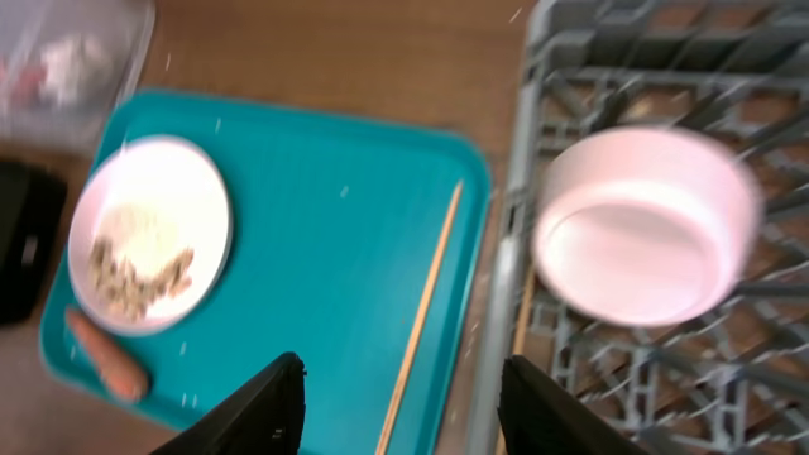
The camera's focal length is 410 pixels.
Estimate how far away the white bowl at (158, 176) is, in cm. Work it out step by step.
Actual size ~ 19.4 cm
Edges: (149, 138), (149, 333)
Size in the image = 333 - 138 = 195 px
Depth = focal length * actual size / size in the image = 410 * 19.4 / 195 = 40.8 cm
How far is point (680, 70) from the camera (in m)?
0.305
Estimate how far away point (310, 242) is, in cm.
37.1
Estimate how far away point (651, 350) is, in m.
0.283
